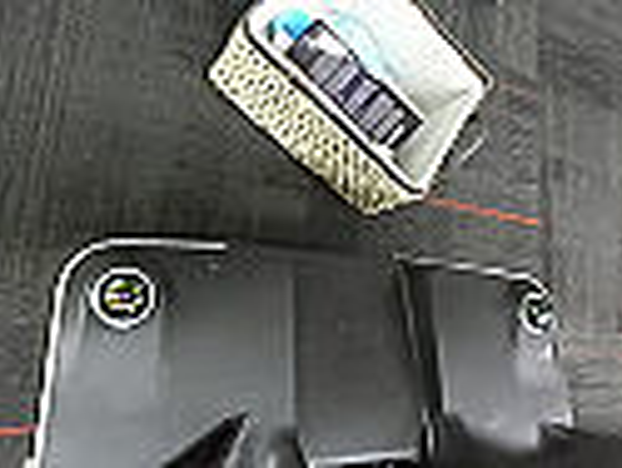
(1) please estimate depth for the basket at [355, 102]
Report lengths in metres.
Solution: About 0.760 m.
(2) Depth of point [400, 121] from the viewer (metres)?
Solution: About 0.778 m.
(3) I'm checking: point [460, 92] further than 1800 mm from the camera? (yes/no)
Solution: No.
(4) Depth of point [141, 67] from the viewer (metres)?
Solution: About 0.726 m.
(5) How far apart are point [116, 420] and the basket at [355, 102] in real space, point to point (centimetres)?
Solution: About 59.1 cm.
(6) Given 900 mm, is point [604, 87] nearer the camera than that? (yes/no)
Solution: No.
